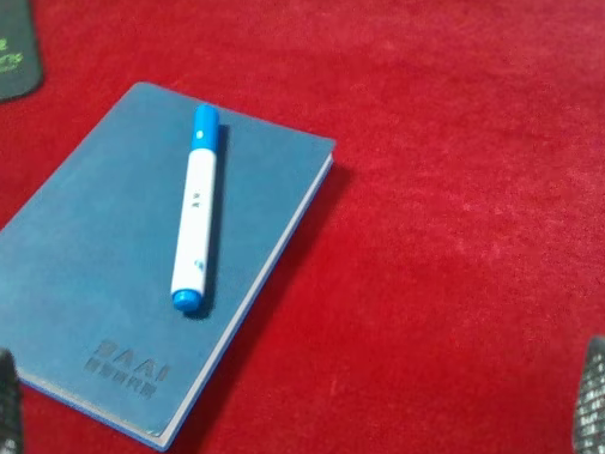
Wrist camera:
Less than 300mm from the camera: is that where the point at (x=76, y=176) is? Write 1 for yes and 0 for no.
0
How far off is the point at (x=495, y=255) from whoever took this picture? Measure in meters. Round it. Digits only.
0.43
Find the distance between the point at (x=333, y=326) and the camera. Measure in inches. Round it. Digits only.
16
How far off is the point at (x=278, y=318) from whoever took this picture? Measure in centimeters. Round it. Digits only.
40
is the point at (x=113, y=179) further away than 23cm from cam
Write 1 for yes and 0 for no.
1
